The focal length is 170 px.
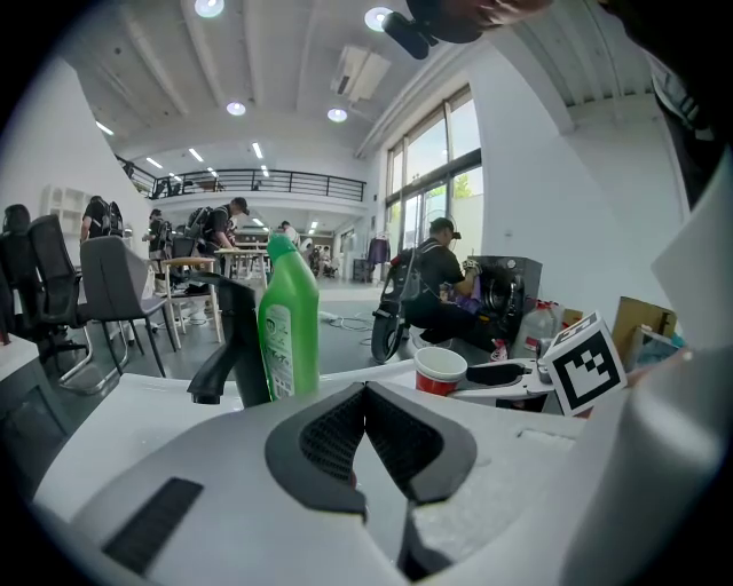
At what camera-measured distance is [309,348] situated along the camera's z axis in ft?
0.576

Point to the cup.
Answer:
(438,370)

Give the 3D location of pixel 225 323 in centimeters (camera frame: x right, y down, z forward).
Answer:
(-15.3, 3.3, 15.6)

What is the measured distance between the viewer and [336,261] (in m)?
7.019

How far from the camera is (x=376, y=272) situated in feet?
17.952

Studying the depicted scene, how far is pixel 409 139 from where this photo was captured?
3709 mm

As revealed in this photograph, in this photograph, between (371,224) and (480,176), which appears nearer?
(480,176)

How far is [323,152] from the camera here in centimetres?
483.1

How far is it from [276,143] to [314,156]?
1364 mm

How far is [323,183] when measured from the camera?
16.777ft

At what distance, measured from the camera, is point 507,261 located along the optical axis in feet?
3.789

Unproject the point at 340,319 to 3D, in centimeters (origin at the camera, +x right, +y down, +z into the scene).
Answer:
(-29.7, 31.6, 201.7)

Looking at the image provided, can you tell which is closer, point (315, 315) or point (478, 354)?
point (315, 315)

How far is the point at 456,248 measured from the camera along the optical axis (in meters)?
2.859

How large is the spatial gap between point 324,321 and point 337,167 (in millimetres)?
5654

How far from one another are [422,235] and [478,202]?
1491 mm

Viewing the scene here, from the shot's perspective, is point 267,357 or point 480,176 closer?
point 267,357

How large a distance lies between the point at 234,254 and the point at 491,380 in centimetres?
206.7
